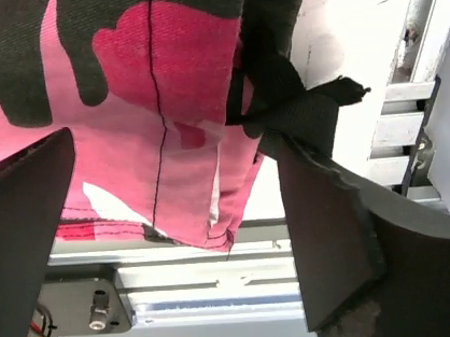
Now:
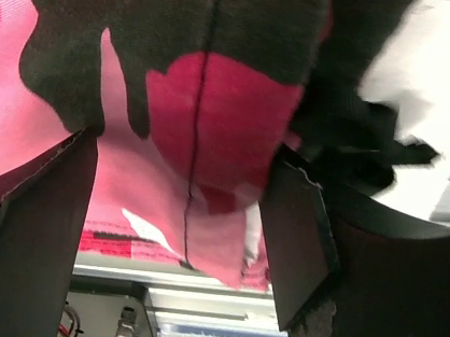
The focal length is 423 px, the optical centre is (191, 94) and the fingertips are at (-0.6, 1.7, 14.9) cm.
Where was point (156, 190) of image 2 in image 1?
[117, 152]
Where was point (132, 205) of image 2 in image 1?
[93, 176]
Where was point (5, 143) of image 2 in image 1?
out of view
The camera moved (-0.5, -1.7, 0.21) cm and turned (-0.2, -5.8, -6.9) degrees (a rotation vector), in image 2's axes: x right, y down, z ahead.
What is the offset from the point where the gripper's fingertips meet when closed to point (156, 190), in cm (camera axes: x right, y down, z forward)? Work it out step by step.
Same point in image 1: (117, 152)
Lens distortion: small
Without the rotation = (117, 152) rotated by (0.2, 5.8, 6.9) degrees = (154, 143)
Disparity in y = 143 - 190 = -47 px
Pixels from centre = 143 - 94 = 49 px
Depth = (focal length × move down - pixels from centre × move ahead) / disparity = (423 × (-1.7) - 49 × 0.21) / (-47) = (-719.1 - 10.29) / (-47) = -729.39 / (-47) = 15.5 cm
Right of the camera = (x - centre x) × depth / focal length = (156 - 191) × 15.5 / 423 = -1.3 cm
Down from the camera = (y - centre y) × depth / focal length = (190 - 94) × 15.5 / 423 = 3.5 cm
From the fingertips = (right, down, depth) - fingertips = (-1.3, 3.5, 15.5) - (-0.6, 1.7, 14.9) = (-0.7, 1.8, 0.6) cm
Would the fingertips close on that exact spot? maybe
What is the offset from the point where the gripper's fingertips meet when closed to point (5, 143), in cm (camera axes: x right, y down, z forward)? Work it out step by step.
Same point in image 1: out of view, so can't triangulate
Estimated depth ≈ 15.3 cm
Right of the camera = (x - centre x) × depth / focal length = (5 - 191) × 15.3 / 423 = -6.7 cm
Down from the camera = (y - centre y) × depth / focal length = (143 - 94) × 15.3 / 423 = 1.8 cm
From the fingertips = (right, down, depth) - fingertips = (-6.7, 1.8, 15.3) - (-0.6, 1.7, 14.9) = (-6.1, 0.1, 0.4) cm
Would the fingertips close on that exact spot? no
